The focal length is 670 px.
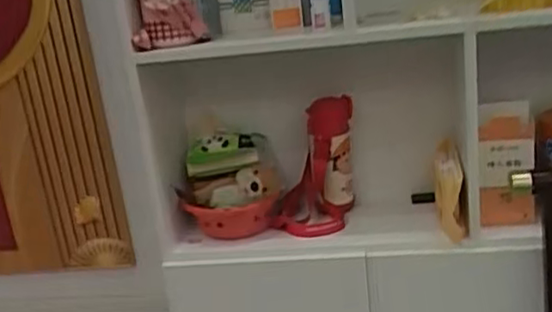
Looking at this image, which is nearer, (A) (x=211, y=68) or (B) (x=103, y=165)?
(A) (x=211, y=68)

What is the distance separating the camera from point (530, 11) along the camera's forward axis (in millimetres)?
1024

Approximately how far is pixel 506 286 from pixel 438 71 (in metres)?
0.395

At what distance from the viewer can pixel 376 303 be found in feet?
4.066

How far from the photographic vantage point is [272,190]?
1.214 metres

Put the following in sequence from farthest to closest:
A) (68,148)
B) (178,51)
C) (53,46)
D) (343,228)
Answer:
(68,148) > (53,46) > (343,228) > (178,51)

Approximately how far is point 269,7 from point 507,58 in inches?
15.95

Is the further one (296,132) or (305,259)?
(296,132)

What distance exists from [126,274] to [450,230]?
1.903m

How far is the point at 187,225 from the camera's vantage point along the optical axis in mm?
1272

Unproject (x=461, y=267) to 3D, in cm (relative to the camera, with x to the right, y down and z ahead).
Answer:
(32.2, 19.4, 116.5)

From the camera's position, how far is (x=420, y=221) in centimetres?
119.9

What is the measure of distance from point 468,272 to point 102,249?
1.904 meters

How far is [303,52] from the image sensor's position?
1.088 metres

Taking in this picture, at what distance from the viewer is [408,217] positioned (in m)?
1.231

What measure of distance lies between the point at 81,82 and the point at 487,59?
4.991 feet

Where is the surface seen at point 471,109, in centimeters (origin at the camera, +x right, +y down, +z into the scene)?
(32.7, -7.8, 112.1)

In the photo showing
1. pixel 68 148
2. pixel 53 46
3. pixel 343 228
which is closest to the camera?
pixel 343 228

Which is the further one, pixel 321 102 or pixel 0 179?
pixel 0 179

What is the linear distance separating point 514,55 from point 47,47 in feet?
5.369

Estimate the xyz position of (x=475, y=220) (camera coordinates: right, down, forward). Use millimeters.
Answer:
(343, 110, 1154)

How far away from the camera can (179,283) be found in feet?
4.202

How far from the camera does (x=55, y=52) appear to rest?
2.202m
